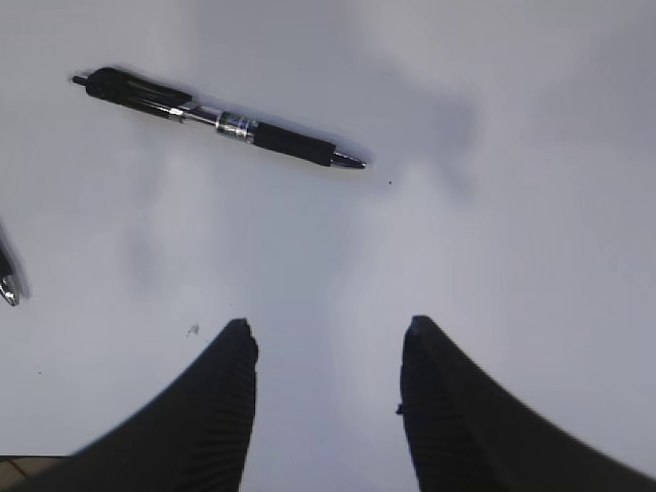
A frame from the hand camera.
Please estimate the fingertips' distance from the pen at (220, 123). Roughly 14.7 cm.
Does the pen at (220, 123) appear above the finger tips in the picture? Yes.
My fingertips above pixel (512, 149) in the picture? No.
